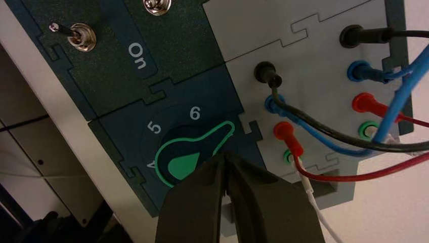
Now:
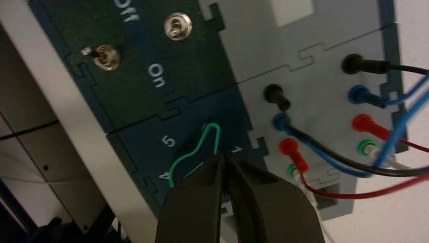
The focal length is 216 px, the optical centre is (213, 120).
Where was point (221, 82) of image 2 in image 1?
[207, 61]
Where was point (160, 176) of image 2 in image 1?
[147, 165]
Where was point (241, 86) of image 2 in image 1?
[229, 65]
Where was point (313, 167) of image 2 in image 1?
[310, 152]
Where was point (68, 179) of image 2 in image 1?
[64, 173]
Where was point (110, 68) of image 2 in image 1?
[86, 48]
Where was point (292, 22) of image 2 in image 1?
out of view
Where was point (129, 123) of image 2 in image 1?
[111, 109]
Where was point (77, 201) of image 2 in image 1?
[75, 195]
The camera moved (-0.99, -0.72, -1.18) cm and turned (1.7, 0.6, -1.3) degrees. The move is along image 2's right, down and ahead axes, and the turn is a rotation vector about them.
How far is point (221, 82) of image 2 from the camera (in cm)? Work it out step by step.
Match in image 1: (207, 61)
Lens distortion: small
Without the rotation = (207, 61) rotated by (-1.7, -0.6, 1.3) degrees = (206, 68)
Disparity in x = 206 - 221 = -15 px
Pixels from centre = 206 - 213 = -7 px
Depth = (focal length × move right - pixels from centre × move ahead) / disparity = (216 × (-0.99) - (-7) × (-1.18)) / (-15) = (-213.84 - 8.26) / (-15) = -222.1 / (-15) = 14.8 cm
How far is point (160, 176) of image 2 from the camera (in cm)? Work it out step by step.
Match in image 1: (147, 165)
Lens distortion: small
Without the rotation = (147, 165) rotated by (-1.7, -0.6, 1.3) degrees = (143, 170)
Disparity in x = 143 - 160 = -17 px
Pixels from centre = 143 - 213 = -70 px
Depth = (focal length × move right - pixels from centre × move ahead) / disparity = (216 × (-0.99) - (-70) × (-1.18)) / (-17) = (-213.84 - 82.6) / (-17) = -296.44 / (-17) = 17.4 cm
